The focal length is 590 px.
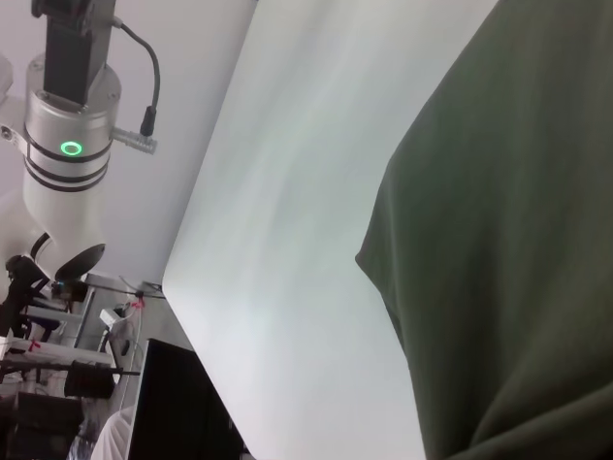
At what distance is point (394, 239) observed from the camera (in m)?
0.357

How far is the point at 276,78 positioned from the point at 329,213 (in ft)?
0.782

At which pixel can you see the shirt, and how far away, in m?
[511,241], 0.279 m

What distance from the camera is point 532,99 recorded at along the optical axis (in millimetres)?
297

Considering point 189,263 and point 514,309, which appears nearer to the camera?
point 514,309

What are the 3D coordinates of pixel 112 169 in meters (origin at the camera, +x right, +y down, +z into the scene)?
(-0.247, -0.077, 0.754)

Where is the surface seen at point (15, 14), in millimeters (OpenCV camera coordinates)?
(-330, -244, 674)

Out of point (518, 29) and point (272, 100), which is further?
point (272, 100)

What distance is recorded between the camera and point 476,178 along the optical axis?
31.5cm

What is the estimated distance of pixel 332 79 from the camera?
0.517 meters

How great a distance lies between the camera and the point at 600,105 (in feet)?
0.854

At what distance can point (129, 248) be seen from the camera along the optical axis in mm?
787

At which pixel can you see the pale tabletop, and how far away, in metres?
(289, 270), 0.487 metres

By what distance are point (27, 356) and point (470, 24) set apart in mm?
4066

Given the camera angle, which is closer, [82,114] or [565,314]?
[565,314]

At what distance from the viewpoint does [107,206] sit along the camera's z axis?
76.2cm

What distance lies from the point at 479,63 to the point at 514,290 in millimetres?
143

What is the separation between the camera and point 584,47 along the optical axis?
0.278m

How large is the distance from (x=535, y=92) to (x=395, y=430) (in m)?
0.193
